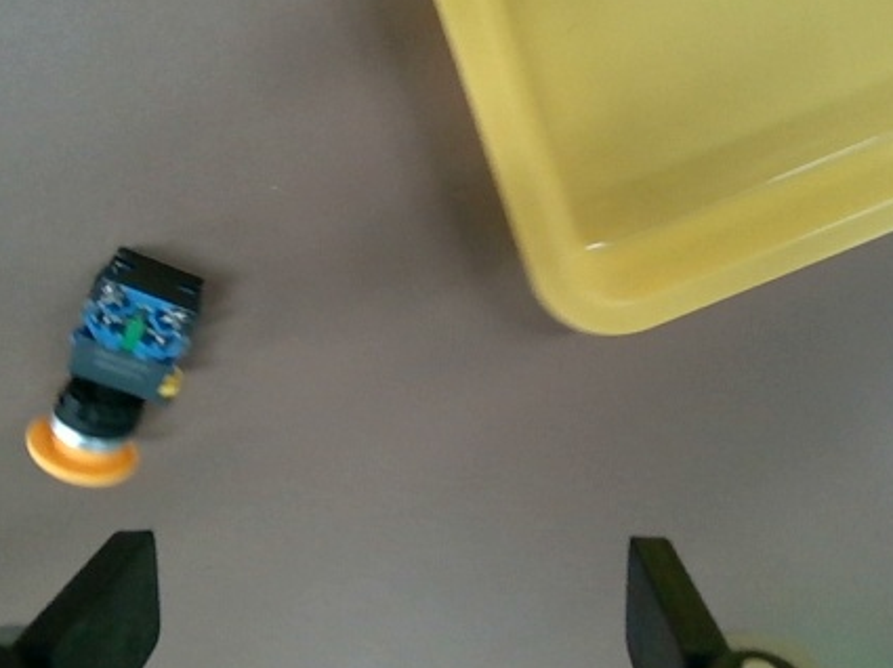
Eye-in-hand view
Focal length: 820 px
If the orange-yellow cap near <87, 467> slid straight away from the gripper, which way would it move across this image, left or right?
Left.
Would the NumPy slice img[:, img.shape[1] // 2:] include the part of the yellow tray near <774, 5>?
Yes.
Cutting the print down the middle and keeping only the left piece, would you still have most of the orange-yellow cap near <87, 467>?
Yes.
